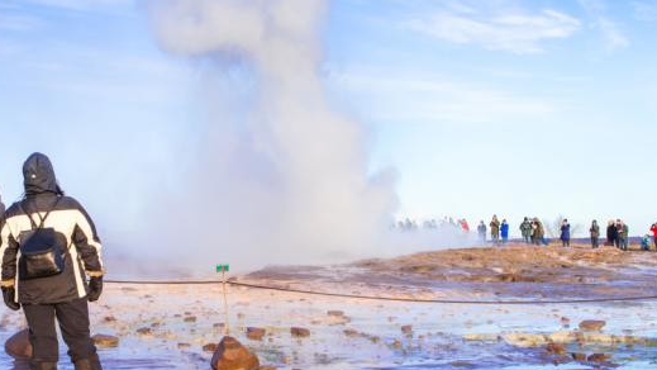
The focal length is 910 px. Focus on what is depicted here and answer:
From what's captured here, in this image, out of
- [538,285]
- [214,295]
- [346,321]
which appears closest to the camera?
[346,321]

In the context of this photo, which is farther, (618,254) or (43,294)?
(618,254)

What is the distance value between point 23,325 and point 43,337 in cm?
875

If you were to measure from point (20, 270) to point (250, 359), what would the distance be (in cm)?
316

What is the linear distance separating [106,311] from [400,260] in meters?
24.2

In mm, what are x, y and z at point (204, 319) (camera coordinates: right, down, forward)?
(-2286, 2480, 16642)

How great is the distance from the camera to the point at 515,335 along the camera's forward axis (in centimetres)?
1410

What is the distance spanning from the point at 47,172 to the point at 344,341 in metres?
6.60

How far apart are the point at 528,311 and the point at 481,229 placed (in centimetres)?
5194

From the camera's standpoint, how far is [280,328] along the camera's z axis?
48.9 ft

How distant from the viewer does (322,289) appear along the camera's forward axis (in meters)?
26.7

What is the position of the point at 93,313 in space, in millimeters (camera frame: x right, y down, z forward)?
(-4678, 2557, 17798)

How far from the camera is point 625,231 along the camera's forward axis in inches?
2171

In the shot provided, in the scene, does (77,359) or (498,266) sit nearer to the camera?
(77,359)

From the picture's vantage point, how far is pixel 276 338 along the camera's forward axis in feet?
44.0

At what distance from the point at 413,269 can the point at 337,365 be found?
27.0 m

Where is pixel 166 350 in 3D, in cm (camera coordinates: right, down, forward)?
(-215, 219, 1194)

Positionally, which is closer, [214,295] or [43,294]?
[43,294]

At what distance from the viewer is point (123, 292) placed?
24.7 metres

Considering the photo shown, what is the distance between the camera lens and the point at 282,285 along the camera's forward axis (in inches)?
1082

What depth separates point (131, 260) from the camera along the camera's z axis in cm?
4781

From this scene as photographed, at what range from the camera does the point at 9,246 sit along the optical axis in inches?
291

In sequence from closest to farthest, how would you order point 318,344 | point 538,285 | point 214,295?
point 318,344
point 214,295
point 538,285
